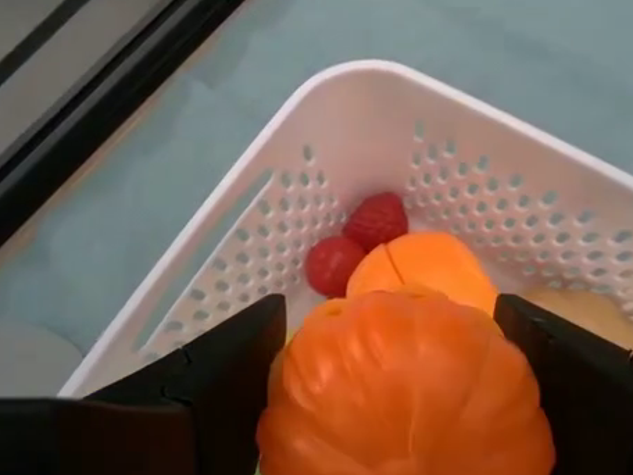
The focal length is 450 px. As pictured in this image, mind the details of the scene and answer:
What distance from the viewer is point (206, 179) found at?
0.712ft

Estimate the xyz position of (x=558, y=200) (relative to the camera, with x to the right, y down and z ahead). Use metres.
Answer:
(0.070, -0.011, 0.124)

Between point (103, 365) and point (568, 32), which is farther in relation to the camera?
point (568, 32)

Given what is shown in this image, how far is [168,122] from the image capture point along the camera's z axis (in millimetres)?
230

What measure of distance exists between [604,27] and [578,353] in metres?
0.21

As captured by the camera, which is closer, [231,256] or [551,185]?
[551,185]

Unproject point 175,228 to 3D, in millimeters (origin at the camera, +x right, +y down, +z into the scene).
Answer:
(-65, -4, 214)

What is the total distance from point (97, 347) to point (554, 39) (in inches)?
9.15

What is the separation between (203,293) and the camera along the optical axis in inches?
5.49

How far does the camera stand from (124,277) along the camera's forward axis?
0.702 feet

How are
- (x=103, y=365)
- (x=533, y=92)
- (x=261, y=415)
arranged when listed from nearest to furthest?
1. (x=261, y=415)
2. (x=103, y=365)
3. (x=533, y=92)

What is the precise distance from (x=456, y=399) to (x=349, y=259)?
0.12 metres

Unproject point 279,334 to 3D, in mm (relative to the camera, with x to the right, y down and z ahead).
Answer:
(-8, 21, 98)

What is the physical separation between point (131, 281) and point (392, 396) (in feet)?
0.59

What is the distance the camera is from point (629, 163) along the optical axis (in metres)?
0.18

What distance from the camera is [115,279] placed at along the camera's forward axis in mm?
214

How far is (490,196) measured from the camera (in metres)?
0.14

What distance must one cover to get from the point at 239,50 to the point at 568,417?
22.3 cm

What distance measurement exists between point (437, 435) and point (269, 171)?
0.307ft

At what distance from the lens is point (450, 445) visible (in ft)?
0.20

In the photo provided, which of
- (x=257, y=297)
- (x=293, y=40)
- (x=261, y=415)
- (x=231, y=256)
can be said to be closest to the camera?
(x=261, y=415)

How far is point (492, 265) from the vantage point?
0.597ft

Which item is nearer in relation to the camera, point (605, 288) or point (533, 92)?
point (605, 288)
